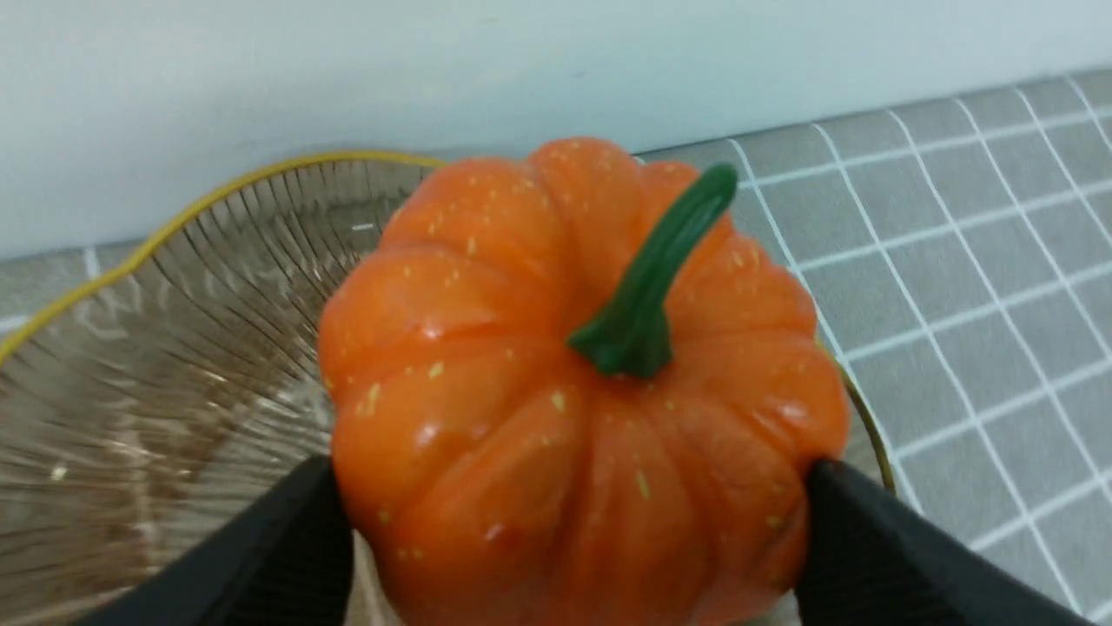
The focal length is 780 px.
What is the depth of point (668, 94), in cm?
29.9
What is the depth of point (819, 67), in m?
0.33
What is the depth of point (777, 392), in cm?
10.8
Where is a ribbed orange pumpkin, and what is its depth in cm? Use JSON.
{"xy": [573, 382], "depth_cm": 9.9}
